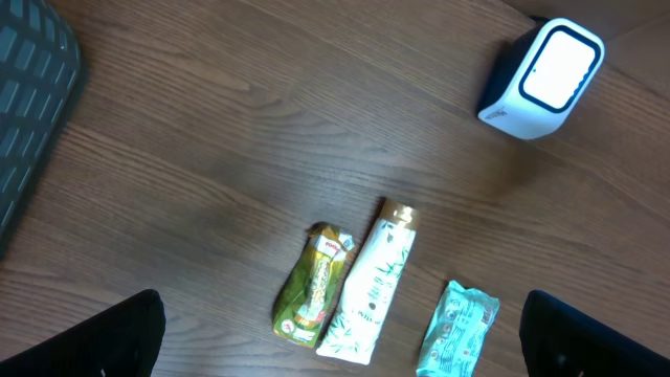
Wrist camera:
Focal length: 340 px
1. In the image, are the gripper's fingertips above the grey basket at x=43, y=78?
No.
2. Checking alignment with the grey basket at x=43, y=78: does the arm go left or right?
Left.
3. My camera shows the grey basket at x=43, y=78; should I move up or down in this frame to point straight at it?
Up.
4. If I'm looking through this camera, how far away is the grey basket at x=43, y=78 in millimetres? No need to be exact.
302 mm.
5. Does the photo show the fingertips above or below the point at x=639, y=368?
Above.
